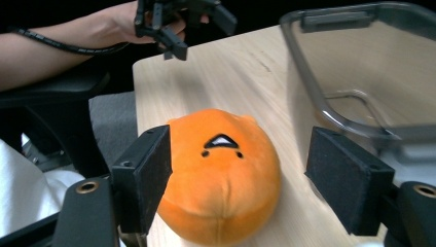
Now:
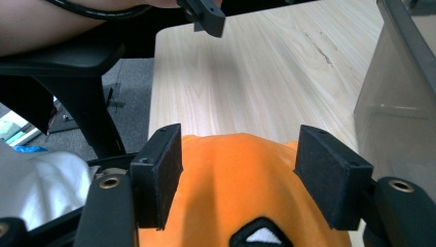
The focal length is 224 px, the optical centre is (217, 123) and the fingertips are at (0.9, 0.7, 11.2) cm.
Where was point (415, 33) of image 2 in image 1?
[297, 49]
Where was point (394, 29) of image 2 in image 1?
[287, 46]
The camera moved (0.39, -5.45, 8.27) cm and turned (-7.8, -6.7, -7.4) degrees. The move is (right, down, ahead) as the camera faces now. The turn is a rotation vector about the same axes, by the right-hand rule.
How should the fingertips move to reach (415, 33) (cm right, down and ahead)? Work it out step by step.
In image 1: (297, 49)
Lens distortion: small
With the camera's turn undone = (297, 49) rotated by (7.8, 6.7, 7.4) degrees = (346, 22)
Shift in x = 346 − 415 = -69 px
Pixels from centre = 346 − 217 = 129 px
Depth = (focal length × move right − pixels from centre × move ahead) ÷ shift = (224 × 0.39 − 129 × 8.27) ÷ (-69) = (87.36 − 1066.83) ÷ (-69) = -979.47 ÷ (-69) = 14.2 cm
Right of the camera = (x − centre x) × depth ÷ focal length = (415 − 217) × 14.2 ÷ 224 = 12.6 cm
Down from the camera = (y − centre y) × depth ÷ focal length = (33 − 123) × 14.2 ÷ 224 = -5.7 cm
Offset = (right, down, depth) − fingertips = (12.6, -5.7, 14.2) − (0.9, 0.7, 11.2) = (11.7, -6.4, 3.0) cm
If I closed now, would that point be between the fingertips? no
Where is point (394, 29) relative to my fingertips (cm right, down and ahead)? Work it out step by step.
In image 1: (287, 46)
Lens distortion: small
With the camera's turn undone = (287, 46) rotated by (7.8, 6.7, 7.4) degrees = (335, 18)
Shift in x = 335 − 394 = -59 px
Pixels from centre = 335 − 217 = 118 px
Depth = (focal length × move right − pixels from centre × move ahead) ÷ shift = (224 × 0.39 − 118 × 8.27) ÷ (-59) = (87.36 − 975.86) ÷ (-59) = -888.5 ÷ (-59) = 15.1 cm
Right of the camera = (x − centre x) × depth ÷ focal length = (394 − 217) × 15.1 ÷ 224 = 11.9 cm
Down from the camera = (y − centre y) × depth ÷ focal length = (29 − 123) × 15.1 ÷ 224 = -6.3 cm
Offset = (right, down, depth) − fingertips = (11.9, -6.3, 15.1) − (0.9, 0.7, 11.2) = (11.0, -7.0, 3.9) cm
If I closed now, would that point be between the fingertips? no
